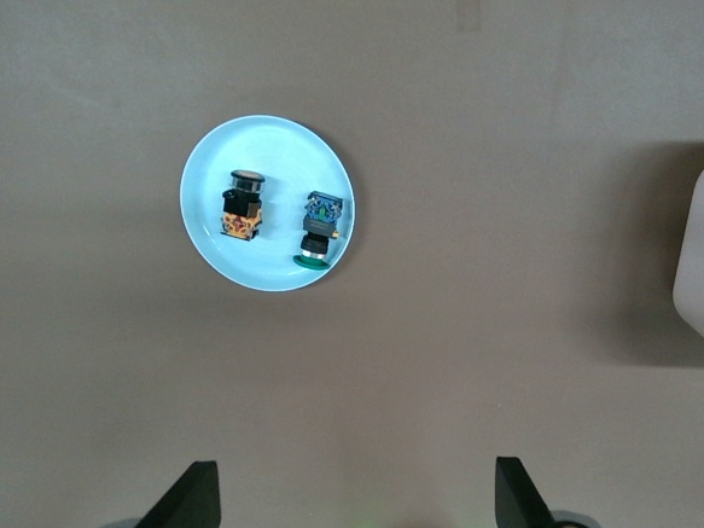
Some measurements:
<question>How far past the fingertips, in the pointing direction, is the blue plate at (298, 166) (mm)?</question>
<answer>Depth-wise, along the approach, the blue plate at (298, 166) lies in front of the fingers by 343 mm.</answer>
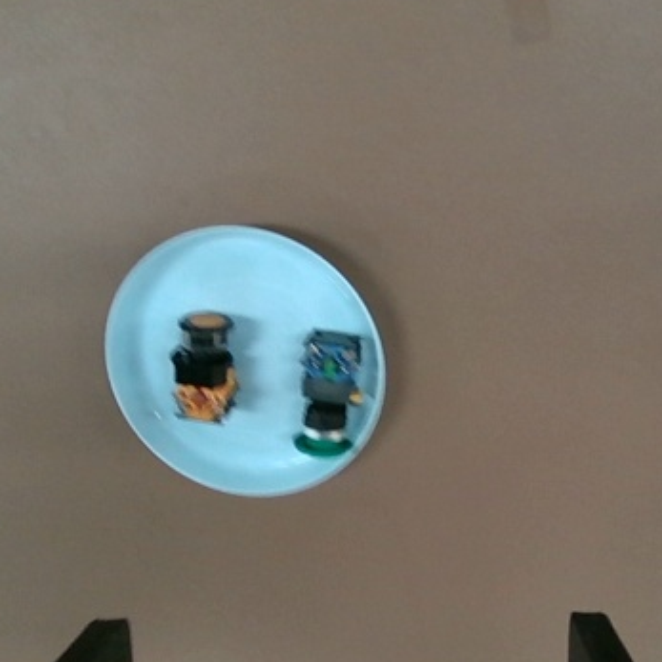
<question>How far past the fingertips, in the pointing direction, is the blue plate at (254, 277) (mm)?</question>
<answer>Depth-wise, along the approach, the blue plate at (254, 277) lies in front of the fingers by 323 mm.</answer>
